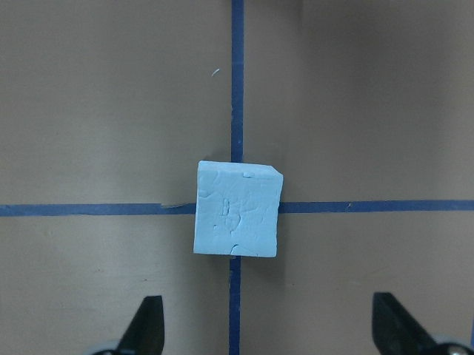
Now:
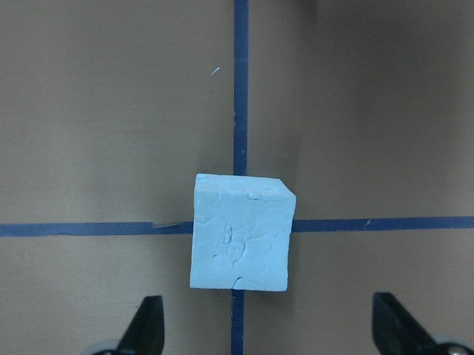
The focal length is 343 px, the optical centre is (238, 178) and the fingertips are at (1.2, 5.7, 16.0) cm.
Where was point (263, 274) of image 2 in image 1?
[255, 242]
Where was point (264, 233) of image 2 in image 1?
[256, 206]
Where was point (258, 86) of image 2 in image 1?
[252, 85]
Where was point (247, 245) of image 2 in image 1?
[242, 217]
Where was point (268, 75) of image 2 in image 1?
[261, 76]
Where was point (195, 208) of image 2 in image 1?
[198, 184]
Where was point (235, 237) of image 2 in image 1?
[232, 210]
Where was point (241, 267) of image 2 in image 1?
[236, 235]
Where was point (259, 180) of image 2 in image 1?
[253, 165]
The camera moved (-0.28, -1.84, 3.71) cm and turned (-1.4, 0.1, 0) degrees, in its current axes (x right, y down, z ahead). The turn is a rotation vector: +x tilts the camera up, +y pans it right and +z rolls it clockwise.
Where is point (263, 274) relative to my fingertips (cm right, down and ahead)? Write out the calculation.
Match in image 1: (255, 242)
Lens distortion: small
With the camera's turn undone = (255, 242) rotated by (1.4, -0.1, 0) degrees = (254, 233)
Parallax in y = 233 − 274 = -41 px
Pixels from centre = 233 − 178 = 55 px
Depth = (focal length × move down − pixels from centre × move ahead) / parallax = (343 × (-1.84) − 55 × 3.71) / (-41) = (-631.12 − 204.05) / (-41) = -835.17 / (-41) = 20.4 cm
Right of the camera = (x − centre x) × depth / focal length = (263 − 238) × 20.4 / 343 = 1.5 cm
Down from the camera = (y − centre y) × depth / focal length = (274 − 178) × 20.4 / 343 = 5.7 cm
Offset = (right, down, depth) − fingertips = (1.5, 5.7, 20.4) − (1.2, 5.7, 16.0) = (0.3, 0.0, 4.4) cm
Between the fingers? no
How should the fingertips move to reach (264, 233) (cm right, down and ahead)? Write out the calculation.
Match in image 1: (256, 206)
Lens distortion: small
With the camera's turn undone = (256, 206) rotated by (1.4, -0.1, 0) degrees = (255, 198)
Parallax in y = 198 − 233 = -35 px
Pixels from centre = 198 − 178 = 20 px
Depth = (focal length × move down − pixels from centre × move ahead) / parallax = (343 × (-1.84) − 20 × 3.71) / (-35) = (-631.12 − 74.2) / (-35) = -705.32 / (-35) = 20.2 cm
Right of the camera = (x − centre x) × depth / focal length = (264 − 238) × 20.2 / 343 = 1.5 cm
Down from the camera = (y − centre y) × depth / focal length = (233 − 178) × 20.2 / 343 = 3.2 cm
Offset = (right, down, depth) − fingertips = (1.5, 3.2, 20.2) − (1.2, 5.7, 16.0) = (0.3, -2.5, 4.2) cm
Between the fingers? no
